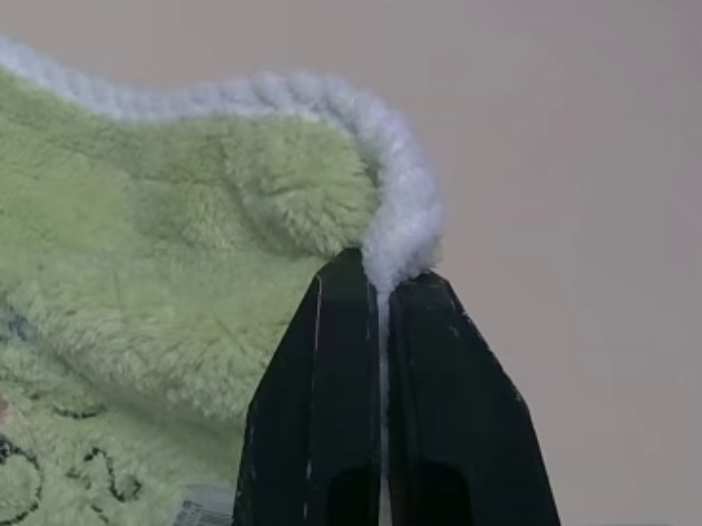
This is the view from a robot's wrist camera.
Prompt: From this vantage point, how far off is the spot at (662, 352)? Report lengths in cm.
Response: Around 31.6cm

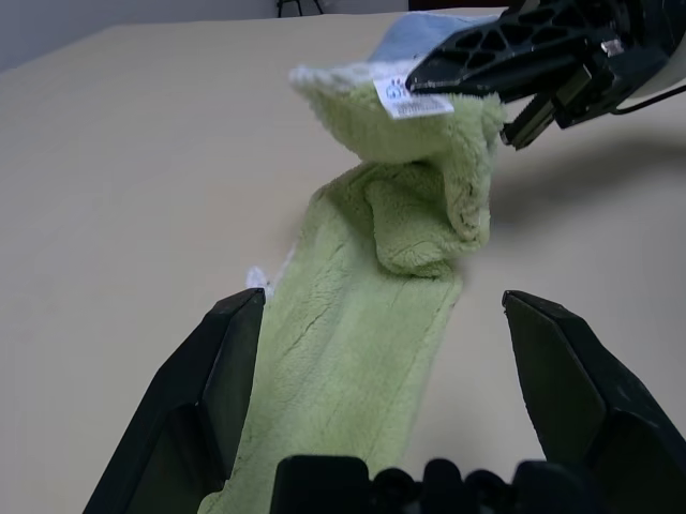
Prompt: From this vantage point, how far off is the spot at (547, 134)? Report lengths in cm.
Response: Around 36.6cm

